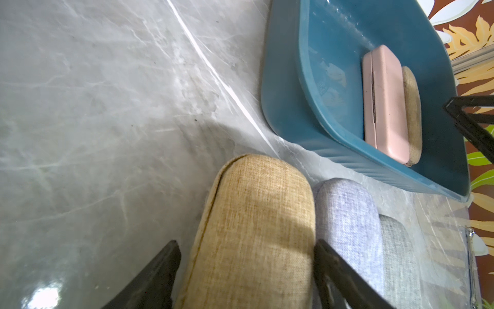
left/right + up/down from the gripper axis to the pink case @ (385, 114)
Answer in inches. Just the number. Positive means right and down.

(7.5, -1.0)

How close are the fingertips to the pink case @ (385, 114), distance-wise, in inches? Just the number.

10.1

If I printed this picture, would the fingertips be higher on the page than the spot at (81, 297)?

yes

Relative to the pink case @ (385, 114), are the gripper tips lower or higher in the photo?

lower

